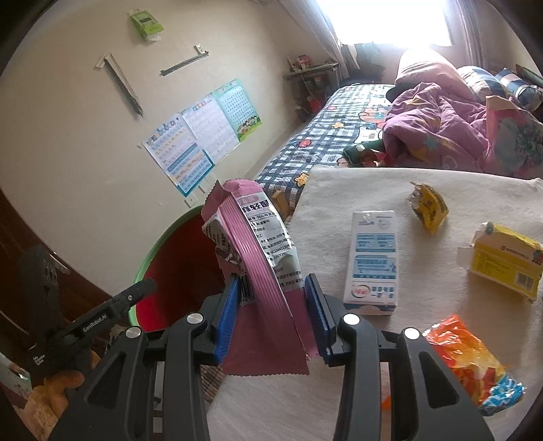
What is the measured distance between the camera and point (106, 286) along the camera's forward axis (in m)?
1.11

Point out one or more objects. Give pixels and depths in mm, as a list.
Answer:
- pink wrapper (258,250): 112 mm
- white carton (373,261): 182 mm
- worktop (366,190): 291 mm
- bed (322,128): 1209 mm
- bin (162,257): 354 mm
- crumpled yellow wrapper (428,206): 203 mm

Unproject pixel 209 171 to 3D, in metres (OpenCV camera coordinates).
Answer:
(-0.528, -0.494, 1.690)

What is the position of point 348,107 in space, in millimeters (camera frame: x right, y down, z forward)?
(587, -931, 1324)

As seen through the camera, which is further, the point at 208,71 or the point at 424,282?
the point at 208,71

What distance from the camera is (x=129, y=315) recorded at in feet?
0.78

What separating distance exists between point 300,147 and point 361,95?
0.97 metres

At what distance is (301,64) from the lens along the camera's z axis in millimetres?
2147

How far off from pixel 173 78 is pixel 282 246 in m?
1.79

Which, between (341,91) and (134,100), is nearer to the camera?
(134,100)

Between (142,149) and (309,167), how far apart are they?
3.736ft

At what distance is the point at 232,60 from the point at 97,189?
169.5cm

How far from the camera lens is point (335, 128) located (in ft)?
3.81

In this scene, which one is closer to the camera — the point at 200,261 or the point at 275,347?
the point at 275,347

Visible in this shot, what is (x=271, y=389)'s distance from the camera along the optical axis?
0.552 feet

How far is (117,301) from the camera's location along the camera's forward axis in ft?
0.46

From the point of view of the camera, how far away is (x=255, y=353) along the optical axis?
0.10 metres

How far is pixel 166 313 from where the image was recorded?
1.056 feet
